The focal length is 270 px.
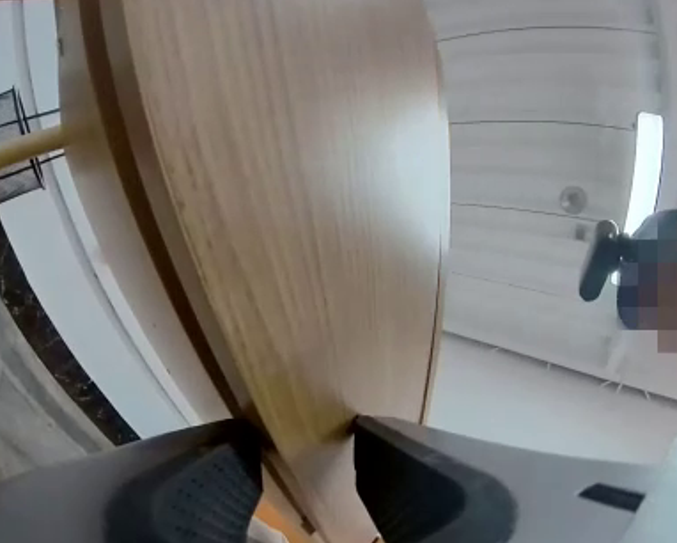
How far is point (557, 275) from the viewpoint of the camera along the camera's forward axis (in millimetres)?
1984

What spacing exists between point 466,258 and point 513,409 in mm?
1382

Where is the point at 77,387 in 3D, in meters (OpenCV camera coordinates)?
(-0.785, 0.343, 0.543)

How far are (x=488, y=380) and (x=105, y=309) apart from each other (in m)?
2.681

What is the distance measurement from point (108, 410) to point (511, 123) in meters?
2.810

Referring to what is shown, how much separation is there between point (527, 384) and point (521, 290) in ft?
2.786

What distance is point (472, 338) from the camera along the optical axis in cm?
272.5

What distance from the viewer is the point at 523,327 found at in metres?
2.352

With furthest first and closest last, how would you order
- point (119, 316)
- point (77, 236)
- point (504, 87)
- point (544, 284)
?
1. point (544, 284)
2. point (504, 87)
3. point (119, 316)
4. point (77, 236)

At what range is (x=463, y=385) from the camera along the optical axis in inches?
83.29

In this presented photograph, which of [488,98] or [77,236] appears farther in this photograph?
[488,98]

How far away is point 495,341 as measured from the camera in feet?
8.530

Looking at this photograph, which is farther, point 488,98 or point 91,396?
point 488,98

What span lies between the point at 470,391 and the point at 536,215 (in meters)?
1.530

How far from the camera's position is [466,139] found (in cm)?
197.1

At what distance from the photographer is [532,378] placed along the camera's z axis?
211.4 centimetres

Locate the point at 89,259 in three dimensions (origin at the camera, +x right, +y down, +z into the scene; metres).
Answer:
(-0.660, -0.044, 0.542)

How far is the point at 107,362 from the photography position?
623 mm

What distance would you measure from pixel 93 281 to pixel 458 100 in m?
2.477

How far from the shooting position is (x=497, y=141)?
184.6 centimetres

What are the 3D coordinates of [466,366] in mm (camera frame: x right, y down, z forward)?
(1203, 856, 2292)

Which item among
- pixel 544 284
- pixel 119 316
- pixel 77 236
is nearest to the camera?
pixel 77 236

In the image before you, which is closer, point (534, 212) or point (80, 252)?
point (80, 252)
